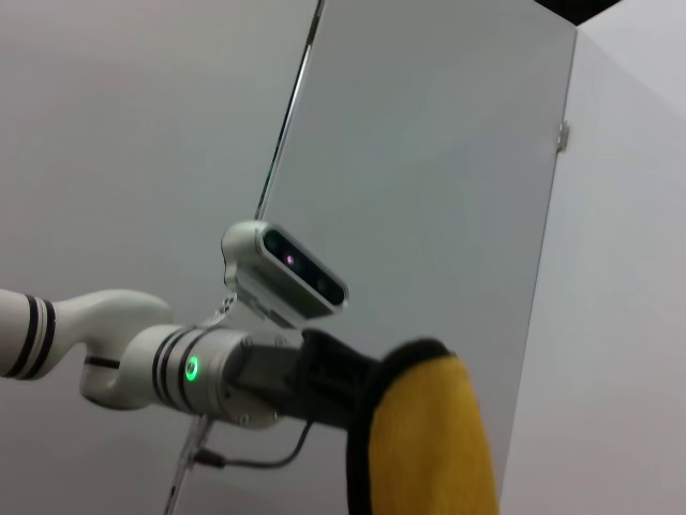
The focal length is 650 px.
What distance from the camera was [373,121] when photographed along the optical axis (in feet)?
2.58

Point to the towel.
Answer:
[434, 440]

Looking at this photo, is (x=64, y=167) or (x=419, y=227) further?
(x=419, y=227)

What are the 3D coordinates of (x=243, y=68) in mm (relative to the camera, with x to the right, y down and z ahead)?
(-120, -215, 733)

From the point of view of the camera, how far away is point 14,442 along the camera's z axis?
609mm

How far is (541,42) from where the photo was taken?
2.968 feet

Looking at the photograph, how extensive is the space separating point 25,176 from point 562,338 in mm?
632

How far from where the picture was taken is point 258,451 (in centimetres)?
70.5

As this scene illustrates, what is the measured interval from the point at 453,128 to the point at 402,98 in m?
0.08

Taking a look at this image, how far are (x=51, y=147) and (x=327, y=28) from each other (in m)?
0.34

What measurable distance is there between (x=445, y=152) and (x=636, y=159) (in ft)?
0.75

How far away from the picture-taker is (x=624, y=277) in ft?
2.49

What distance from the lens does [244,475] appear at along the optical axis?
0.69 metres

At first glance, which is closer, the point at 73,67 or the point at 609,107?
the point at 73,67

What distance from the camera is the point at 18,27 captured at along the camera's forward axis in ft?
2.20

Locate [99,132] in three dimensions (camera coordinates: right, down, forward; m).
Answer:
(-0.260, -0.131, 0.677)

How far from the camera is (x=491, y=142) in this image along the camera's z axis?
2.793ft

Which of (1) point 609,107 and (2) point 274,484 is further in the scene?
(1) point 609,107
